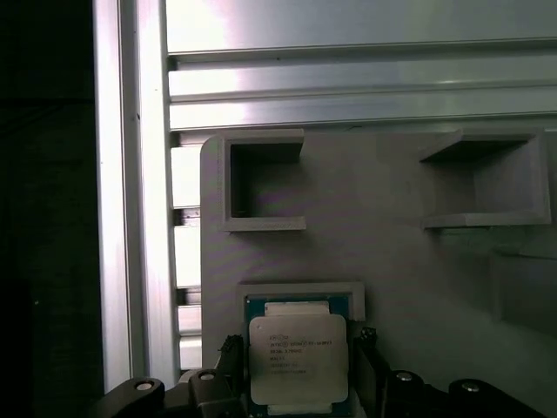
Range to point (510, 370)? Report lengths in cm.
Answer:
17 centimeters
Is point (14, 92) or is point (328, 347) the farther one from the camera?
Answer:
point (14, 92)
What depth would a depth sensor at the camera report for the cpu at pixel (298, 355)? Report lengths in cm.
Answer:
15 centimeters
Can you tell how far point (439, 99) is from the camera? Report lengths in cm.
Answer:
18 centimeters
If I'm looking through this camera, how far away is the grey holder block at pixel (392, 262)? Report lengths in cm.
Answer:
17 centimeters
